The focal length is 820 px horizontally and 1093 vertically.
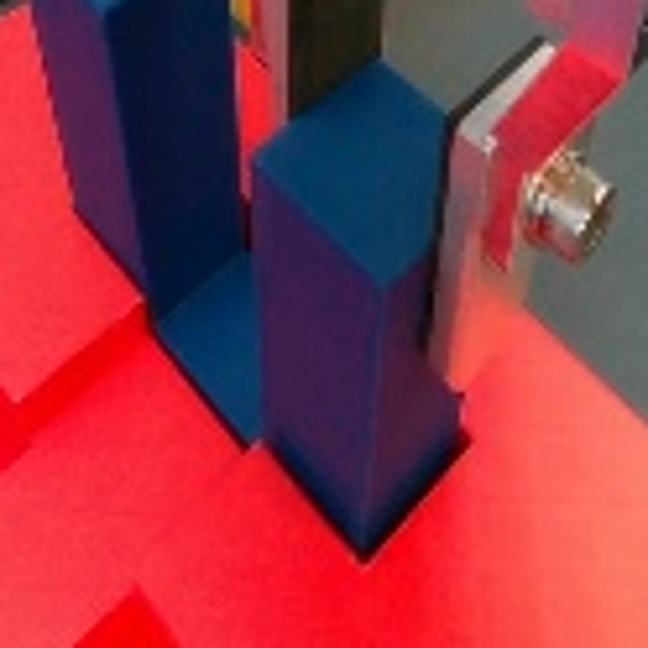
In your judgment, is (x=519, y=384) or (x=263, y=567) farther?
(x=519, y=384)

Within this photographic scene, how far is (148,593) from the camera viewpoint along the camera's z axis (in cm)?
15.5

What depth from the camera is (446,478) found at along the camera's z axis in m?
0.169

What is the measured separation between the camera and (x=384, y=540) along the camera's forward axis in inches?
6.62

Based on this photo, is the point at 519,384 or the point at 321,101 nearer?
the point at 321,101

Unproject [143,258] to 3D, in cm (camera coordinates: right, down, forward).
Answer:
(-4.1, -1.1, 19.2)

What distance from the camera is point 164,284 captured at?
7.87 inches

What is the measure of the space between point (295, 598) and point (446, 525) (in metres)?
0.033

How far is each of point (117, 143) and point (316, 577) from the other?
0.266ft

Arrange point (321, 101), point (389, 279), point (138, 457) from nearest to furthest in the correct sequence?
point (389, 279), point (321, 101), point (138, 457)

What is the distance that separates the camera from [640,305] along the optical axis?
0.267 meters

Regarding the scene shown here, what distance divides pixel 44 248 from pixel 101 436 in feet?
0.130

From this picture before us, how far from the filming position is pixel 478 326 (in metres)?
0.137

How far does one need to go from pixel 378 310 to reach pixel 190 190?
0.269 feet

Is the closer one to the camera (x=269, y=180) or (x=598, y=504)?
(x=269, y=180)

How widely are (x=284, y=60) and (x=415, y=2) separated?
0.734ft

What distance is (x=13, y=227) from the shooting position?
0.203 m

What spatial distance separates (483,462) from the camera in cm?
17.1

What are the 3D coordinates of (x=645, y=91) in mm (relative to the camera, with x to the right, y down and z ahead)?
(125, -68, 323)

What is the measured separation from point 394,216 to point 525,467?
60 mm

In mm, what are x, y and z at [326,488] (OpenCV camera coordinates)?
(1, 25, 165)

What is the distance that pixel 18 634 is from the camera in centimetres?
16.0

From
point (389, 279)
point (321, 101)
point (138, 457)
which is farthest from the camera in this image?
point (138, 457)
